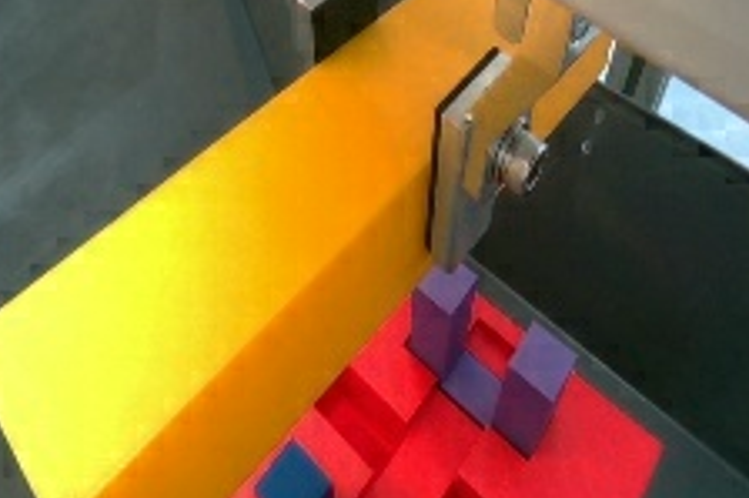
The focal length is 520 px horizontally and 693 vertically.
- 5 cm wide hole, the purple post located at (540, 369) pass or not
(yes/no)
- Yes.
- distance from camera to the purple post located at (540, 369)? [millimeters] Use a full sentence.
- Looking through the camera, the purple post located at (540, 369) is about 303 mm away.
